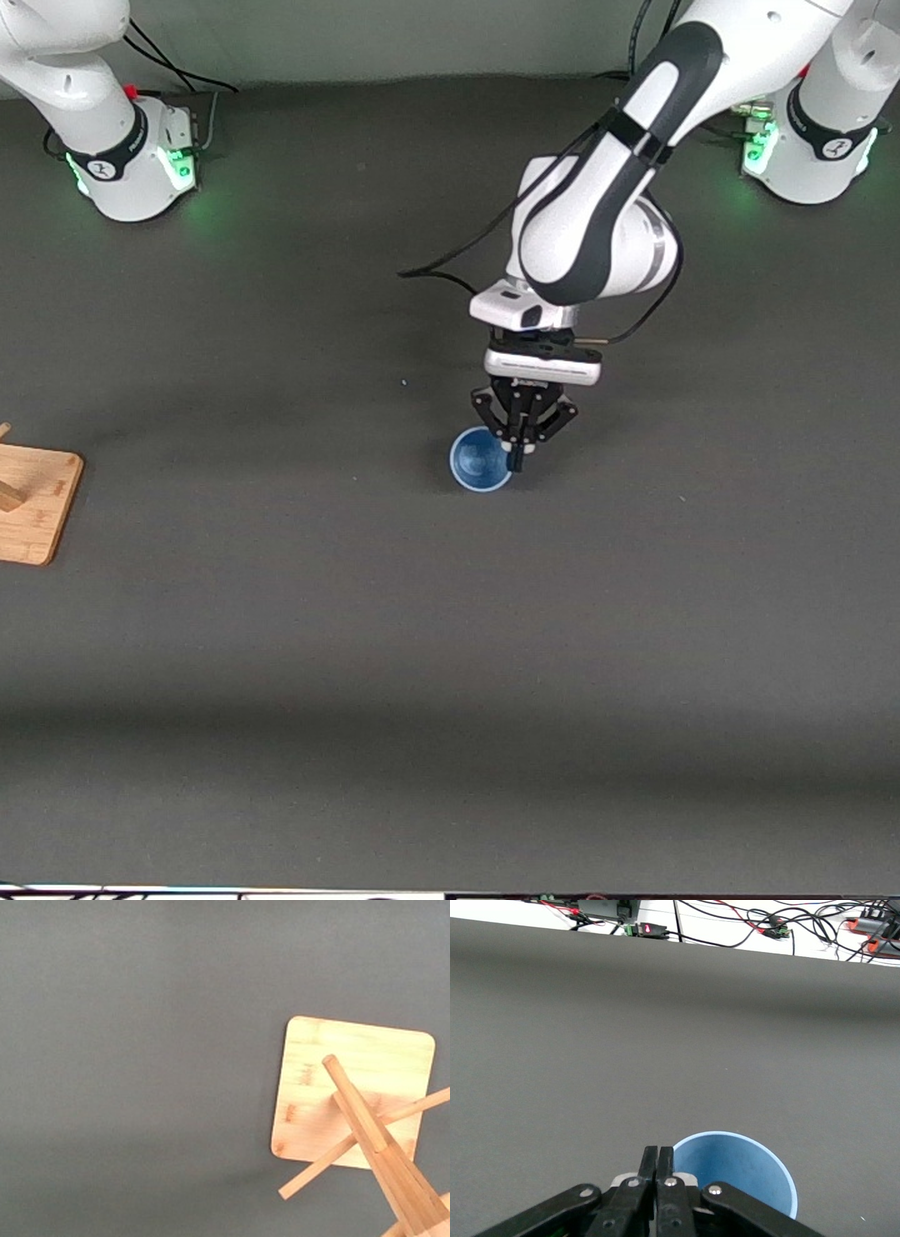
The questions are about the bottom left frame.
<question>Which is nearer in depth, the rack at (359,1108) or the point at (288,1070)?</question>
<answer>The rack at (359,1108).</answer>
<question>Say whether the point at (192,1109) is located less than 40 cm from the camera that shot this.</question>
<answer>No.</answer>
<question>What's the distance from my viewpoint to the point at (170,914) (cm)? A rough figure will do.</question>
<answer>Around 56 cm.</answer>
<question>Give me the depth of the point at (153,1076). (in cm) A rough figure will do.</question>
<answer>Around 59 cm.</answer>
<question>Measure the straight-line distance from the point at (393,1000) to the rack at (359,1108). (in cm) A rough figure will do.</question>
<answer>Around 25 cm.</answer>
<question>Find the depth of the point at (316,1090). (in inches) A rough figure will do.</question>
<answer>Around 22 in.</answer>
